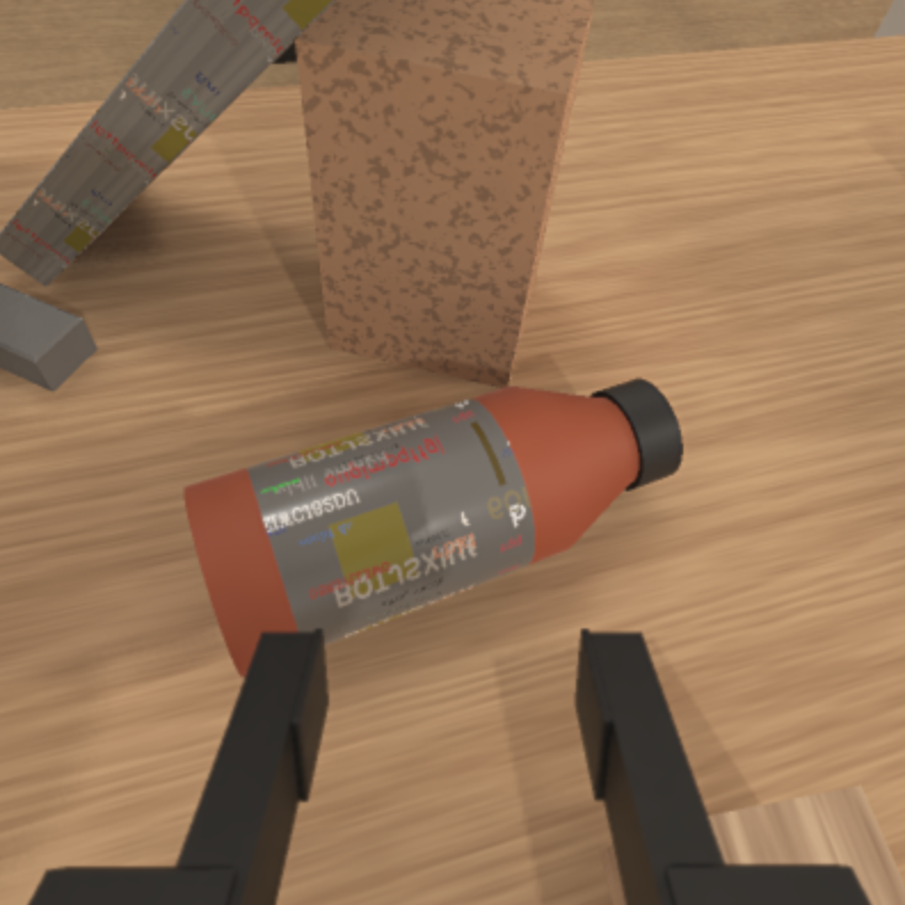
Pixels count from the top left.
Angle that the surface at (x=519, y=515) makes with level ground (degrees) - 50 deg
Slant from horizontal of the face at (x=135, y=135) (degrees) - 90 deg
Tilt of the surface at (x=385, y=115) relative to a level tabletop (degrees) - 90 deg
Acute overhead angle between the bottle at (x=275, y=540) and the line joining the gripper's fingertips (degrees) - 24 deg
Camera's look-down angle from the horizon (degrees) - 57 deg
